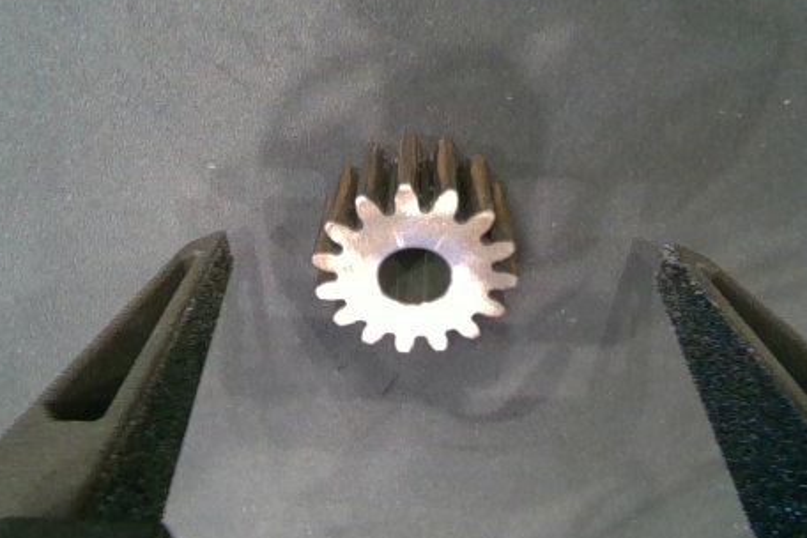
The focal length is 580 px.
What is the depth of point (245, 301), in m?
0.154
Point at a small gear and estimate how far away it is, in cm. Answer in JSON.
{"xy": [415, 248], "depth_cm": 12.1}
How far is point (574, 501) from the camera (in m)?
0.204
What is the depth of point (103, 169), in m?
0.131
